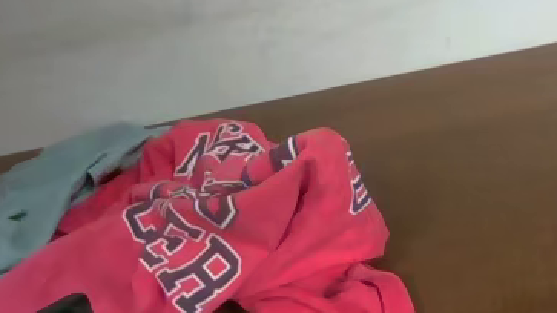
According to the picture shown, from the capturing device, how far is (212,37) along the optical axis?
23.65 inches

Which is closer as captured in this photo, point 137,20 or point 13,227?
point 13,227

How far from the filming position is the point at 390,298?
291 millimetres

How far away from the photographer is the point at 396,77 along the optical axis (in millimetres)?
595

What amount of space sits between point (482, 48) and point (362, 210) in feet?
1.269

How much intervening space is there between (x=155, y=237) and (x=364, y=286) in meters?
0.131

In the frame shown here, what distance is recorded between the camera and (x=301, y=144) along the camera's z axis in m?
0.287

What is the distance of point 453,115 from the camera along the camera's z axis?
0.483 m

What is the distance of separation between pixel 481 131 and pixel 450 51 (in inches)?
6.94

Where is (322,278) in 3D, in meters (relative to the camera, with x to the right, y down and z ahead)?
(0.027, 0.073, 0.298)

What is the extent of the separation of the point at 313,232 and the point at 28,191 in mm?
352

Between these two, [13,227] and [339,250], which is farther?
[13,227]

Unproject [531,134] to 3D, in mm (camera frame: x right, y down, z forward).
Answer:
(227, -20, 422)

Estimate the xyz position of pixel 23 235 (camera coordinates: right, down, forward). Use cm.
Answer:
(-20.4, 6.4, 43.3)

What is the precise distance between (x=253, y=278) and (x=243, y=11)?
1.216 feet

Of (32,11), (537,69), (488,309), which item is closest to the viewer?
(488,309)

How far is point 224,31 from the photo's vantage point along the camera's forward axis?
0.595 m

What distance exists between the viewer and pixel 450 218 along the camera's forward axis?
35.9 cm

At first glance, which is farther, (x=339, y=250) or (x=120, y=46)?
(x=120, y=46)

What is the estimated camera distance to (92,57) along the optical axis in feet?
2.046

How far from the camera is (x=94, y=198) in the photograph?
451 mm

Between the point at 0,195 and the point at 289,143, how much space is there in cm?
38.7

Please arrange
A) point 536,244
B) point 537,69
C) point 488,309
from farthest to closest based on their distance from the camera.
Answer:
1. point 537,69
2. point 536,244
3. point 488,309
